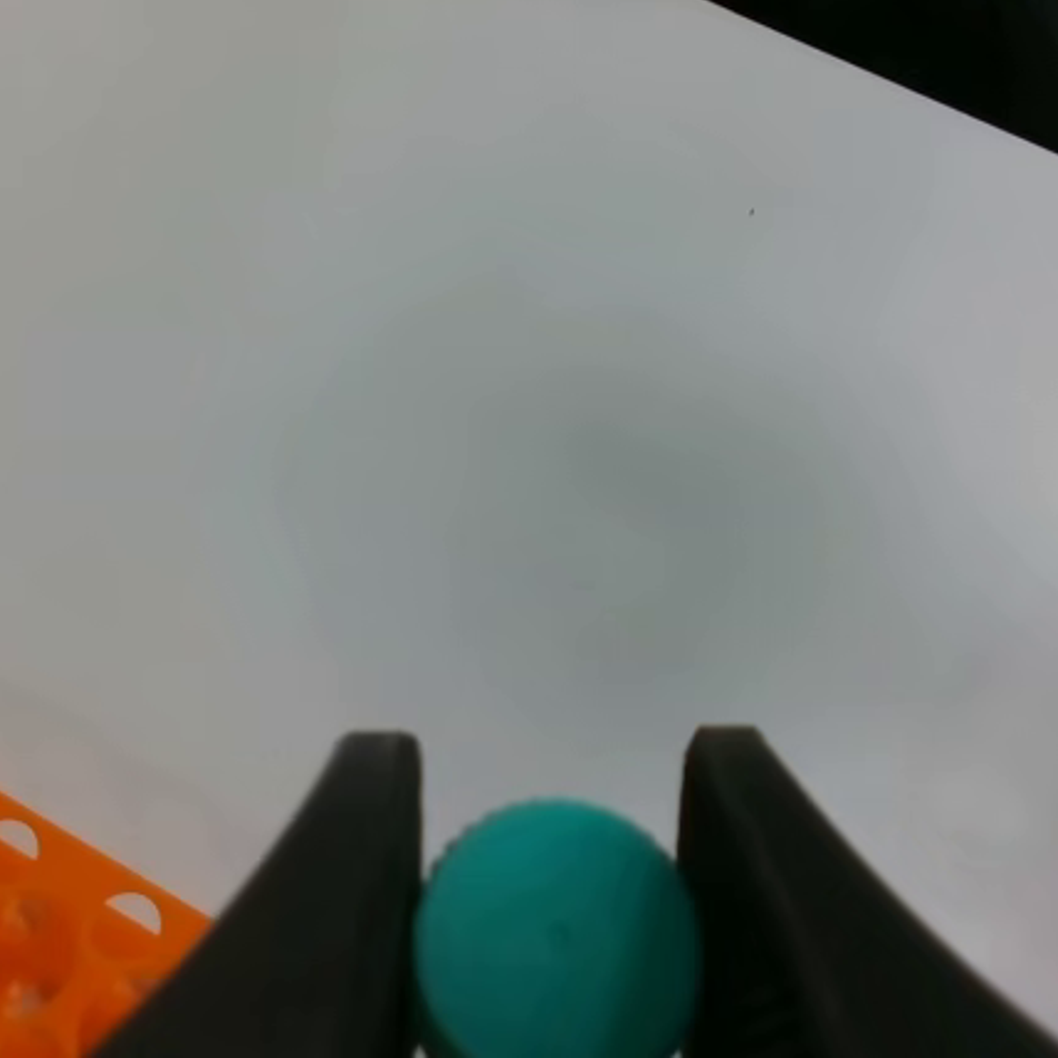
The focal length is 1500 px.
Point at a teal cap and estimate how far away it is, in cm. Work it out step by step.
Location: (554, 923)
Edge pixels: (416, 929), (695, 929)
Size in pixels = 695 - 416 = 279 px
Actual size ≈ 2.0 cm
Distance from the camera = focal length * actual size / size in pixels = 1500 * 2.0 / 279 = 10.8 cm
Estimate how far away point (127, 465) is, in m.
0.47
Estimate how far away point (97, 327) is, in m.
0.50
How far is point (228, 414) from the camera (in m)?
0.49
